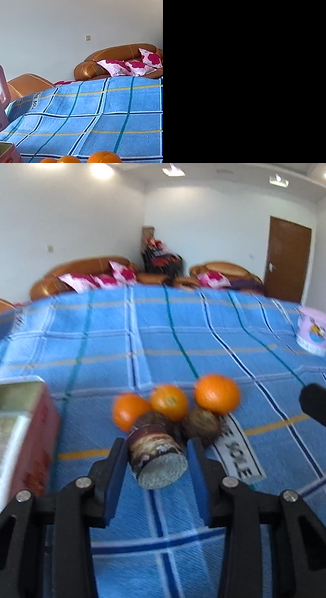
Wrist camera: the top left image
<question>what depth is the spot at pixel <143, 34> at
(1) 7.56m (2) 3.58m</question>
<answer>(2)</answer>
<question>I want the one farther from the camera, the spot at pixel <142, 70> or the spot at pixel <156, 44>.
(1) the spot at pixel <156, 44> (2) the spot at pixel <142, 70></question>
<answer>(1)</answer>
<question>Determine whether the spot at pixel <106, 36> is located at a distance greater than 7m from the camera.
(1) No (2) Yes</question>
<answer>(1)</answer>
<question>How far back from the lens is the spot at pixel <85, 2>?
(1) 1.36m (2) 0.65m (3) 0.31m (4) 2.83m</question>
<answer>(4)</answer>
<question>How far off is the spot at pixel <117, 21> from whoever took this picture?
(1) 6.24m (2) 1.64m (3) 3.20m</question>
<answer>(3)</answer>
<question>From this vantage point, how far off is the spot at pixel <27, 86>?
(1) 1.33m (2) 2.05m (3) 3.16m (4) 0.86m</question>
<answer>(1)</answer>
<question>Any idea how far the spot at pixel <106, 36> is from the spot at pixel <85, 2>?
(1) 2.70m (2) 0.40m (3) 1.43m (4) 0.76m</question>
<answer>(4)</answer>
